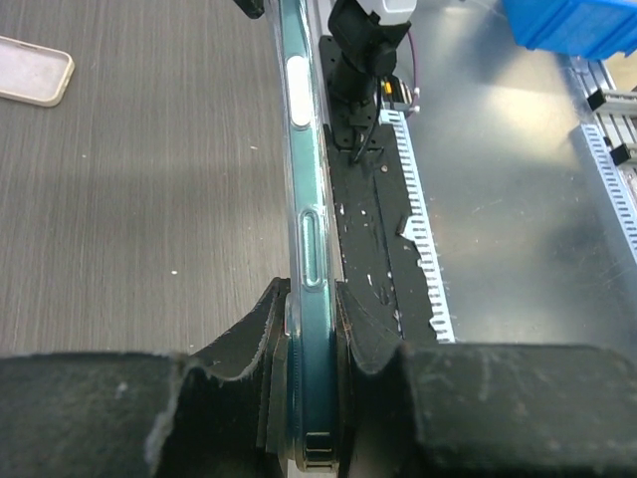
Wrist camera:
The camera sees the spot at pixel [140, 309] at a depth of 0.40 m.
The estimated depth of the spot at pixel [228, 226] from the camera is 0.45 m.
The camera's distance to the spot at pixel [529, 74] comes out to 0.68 m.
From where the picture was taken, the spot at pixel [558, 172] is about 0.61 m away.
